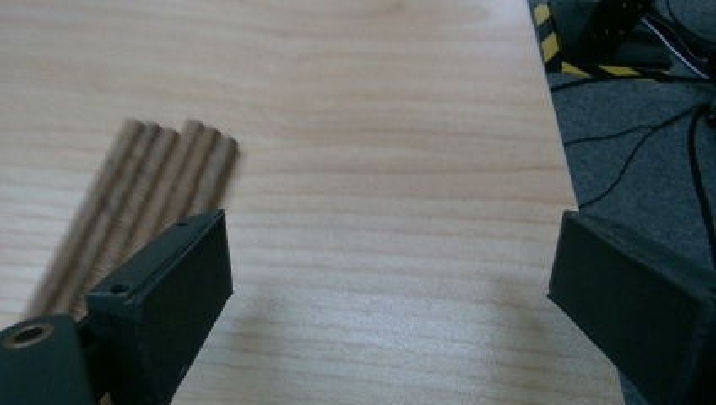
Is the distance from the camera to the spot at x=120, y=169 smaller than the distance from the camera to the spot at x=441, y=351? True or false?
False
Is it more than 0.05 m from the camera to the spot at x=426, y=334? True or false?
True
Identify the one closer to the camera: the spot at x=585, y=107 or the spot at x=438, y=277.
The spot at x=438, y=277 is nearer.
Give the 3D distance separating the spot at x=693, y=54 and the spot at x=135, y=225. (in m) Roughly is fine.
Around 1.44 m, point to point.
